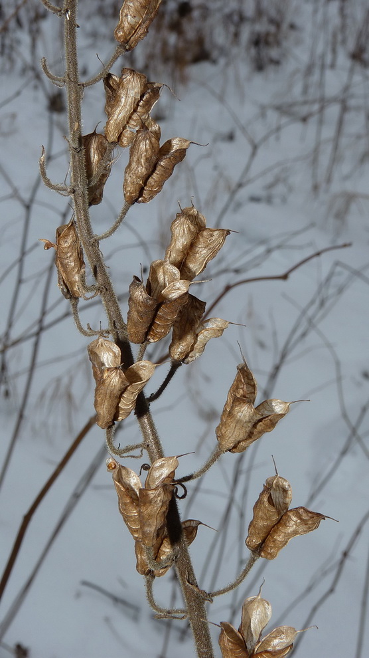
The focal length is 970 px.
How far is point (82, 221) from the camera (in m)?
0.188
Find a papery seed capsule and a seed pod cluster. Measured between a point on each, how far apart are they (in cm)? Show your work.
Papery seed capsule: at (140, 163), depth ≈ 19.2 cm
Seed pod cluster: at (174, 289), depth ≈ 18.7 cm
Difference in the image plane ≈ 2.6 cm
Depth difference = 19.2 − 18.7 = 0.5 cm
Total distance = √(difference in the image plane² + depth difference²) = √(2.6² + 0.5²) = 2.6 cm
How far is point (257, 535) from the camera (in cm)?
20.5
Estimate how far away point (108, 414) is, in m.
0.188
